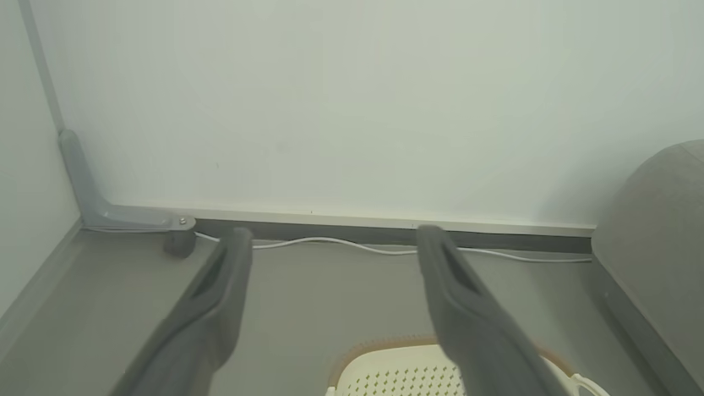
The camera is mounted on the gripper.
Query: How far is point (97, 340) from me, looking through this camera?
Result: That's 62.6 centimeters.
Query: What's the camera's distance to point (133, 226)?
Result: I'd estimate 75.2 centimeters.
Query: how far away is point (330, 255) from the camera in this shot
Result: I'd say 82.5 centimeters.
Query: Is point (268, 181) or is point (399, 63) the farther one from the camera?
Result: Point (268, 181), it's more distant.
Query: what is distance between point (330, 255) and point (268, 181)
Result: Around 19.1 centimeters.
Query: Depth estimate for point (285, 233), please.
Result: Looks like 85.0 centimeters.
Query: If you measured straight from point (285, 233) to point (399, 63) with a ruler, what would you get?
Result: They're about 40.7 centimeters apart.
